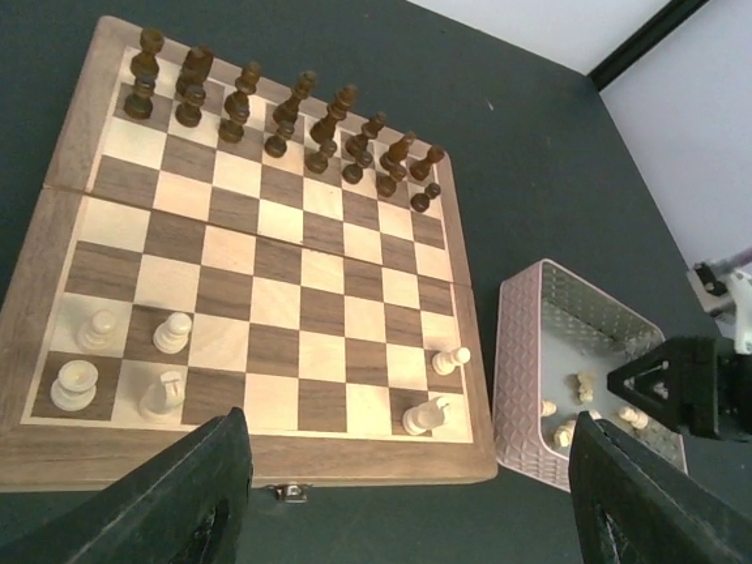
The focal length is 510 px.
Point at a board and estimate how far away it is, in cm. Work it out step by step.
Location: (324, 291)
Endpoints: (21, 254), (463, 248)
Size in the image = sqrt((463 - 21)**2 + (254 - 248)**2) = 442 px
Real size ~ 29.4 cm
Depth = focal length * real size / size in the image = 510 * 29.4 / 442 = 33.9 cm
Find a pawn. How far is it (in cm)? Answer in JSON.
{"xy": [170, 337], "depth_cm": 25.3}
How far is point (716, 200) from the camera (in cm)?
74.7
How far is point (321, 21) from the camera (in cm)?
50.3
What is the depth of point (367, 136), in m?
0.390
